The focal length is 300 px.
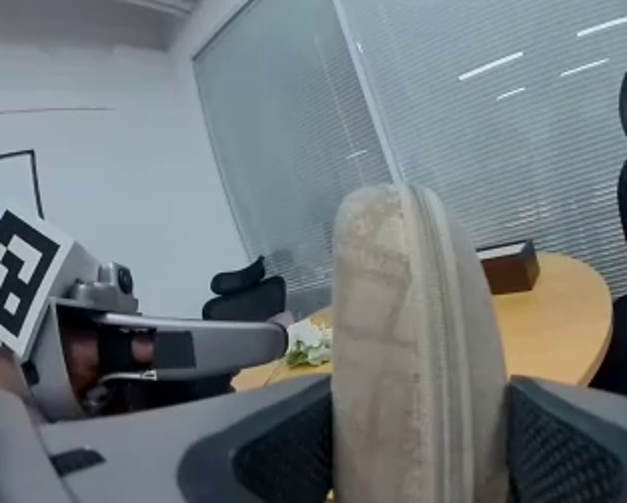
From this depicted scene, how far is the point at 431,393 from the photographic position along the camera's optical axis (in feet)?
0.218

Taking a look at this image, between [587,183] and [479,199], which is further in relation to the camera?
[479,199]

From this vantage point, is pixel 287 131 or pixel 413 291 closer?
pixel 413 291

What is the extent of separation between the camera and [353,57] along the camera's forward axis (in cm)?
113.6

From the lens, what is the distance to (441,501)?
61 millimetres

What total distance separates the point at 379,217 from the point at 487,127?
1.063 metres

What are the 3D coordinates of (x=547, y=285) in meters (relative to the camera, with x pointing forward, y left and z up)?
(0.527, -0.503, -0.087)

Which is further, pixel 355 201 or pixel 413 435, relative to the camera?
pixel 355 201

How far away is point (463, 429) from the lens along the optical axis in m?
0.065

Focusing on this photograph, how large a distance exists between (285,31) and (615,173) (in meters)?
1.588

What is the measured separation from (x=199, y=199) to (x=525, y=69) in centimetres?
179.0

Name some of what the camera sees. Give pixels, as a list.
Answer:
- glasses case (409, 315)

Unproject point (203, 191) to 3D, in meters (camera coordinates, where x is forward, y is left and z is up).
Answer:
(1.876, 0.671, 0.346)

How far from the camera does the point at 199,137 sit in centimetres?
190.9

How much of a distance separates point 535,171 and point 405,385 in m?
1.074

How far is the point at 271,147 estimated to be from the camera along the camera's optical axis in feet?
5.132

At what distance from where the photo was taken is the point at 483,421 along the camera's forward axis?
70mm

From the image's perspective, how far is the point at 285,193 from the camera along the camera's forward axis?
1.577 meters
